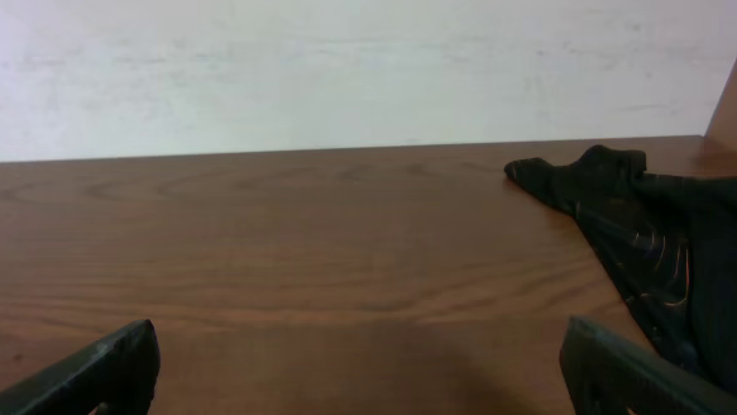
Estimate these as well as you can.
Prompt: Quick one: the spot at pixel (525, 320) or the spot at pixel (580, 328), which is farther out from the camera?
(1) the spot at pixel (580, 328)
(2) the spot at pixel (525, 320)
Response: (2) the spot at pixel (525, 320)

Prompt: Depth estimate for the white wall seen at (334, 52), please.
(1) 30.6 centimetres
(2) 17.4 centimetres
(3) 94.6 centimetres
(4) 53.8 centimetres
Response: (4) 53.8 centimetres

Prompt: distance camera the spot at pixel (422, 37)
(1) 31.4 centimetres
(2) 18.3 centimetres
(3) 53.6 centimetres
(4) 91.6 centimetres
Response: (3) 53.6 centimetres

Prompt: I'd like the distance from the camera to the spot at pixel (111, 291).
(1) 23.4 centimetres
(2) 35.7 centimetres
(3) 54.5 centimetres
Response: (2) 35.7 centimetres

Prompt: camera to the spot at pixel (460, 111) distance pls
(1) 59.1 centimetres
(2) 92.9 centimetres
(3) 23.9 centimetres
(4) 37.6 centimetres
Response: (1) 59.1 centimetres

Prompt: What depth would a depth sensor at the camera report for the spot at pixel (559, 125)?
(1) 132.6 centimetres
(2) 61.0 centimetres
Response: (2) 61.0 centimetres

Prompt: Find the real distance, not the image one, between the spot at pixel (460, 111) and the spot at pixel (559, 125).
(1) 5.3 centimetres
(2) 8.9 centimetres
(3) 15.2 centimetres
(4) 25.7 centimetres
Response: (3) 15.2 centimetres

